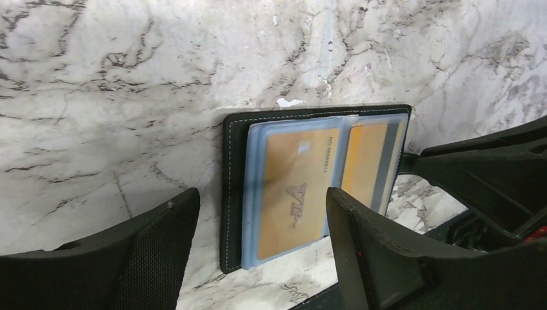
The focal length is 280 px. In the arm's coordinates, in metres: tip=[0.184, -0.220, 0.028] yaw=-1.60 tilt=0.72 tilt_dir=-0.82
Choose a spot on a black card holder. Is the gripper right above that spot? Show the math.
Black card holder: at (238, 121)
Where the gripper would land: (252, 184)
Error right in the picture ≈ -0.005 m
Error up in the picture ≈ 0.037 m
Picture right, in the arm's axes = (cos(yaw), sin(yaw)) = (cos(-1.60), sin(-1.60)) = (-0.029, -1.000)
Picture up, in the arm's axes = (-sin(yaw), cos(yaw)) = (1.000, -0.029)
Move = error right × picture right + error up × picture up = -0.005 × (-0.029, -1.000) + 0.037 × (1.000, -0.029) = (0.037, 0.004) m
Target = tip + move = (0.184, -0.220) + (0.037, 0.004) = (0.221, -0.216) m
Length of the move = √(0.037² + 0.004²) = 0.037 m
Lined up (within 0.02 m)? 0.037 ≥ 0.02, so no
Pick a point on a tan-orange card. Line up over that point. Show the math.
Tan-orange card: at (300, 152)
Where the gripper would land: (252, 184)
Error right in the picture ≈ 0.033 m
Error up in the picture ≈ 0.014 m
Picture right, in the arm's axes = (cos(yaw), sin(yaw)) = (cos(-1.60), sin(-1.60)) = (-0.029, -1.000)
Picture up, in the arm's axes = (-sin(yaw), cos(yaw)) = (1.000, -0.029)
Move = error right × picture right + error up × picture up = 0.033 × (-0.029, -1.000) + 0.014 × (1.000, -0.029) = (0.013, -0.033) m
Target = tip + move = (0.184, -0.220) + (0.013, -0.033) = (0.197, -0.253) m
Length of the move = √(0.013² + (-0.033)²) = 0.035 m
Lined up before the move (within 0.02 m)? 0.035 ≥ 0.02, so no
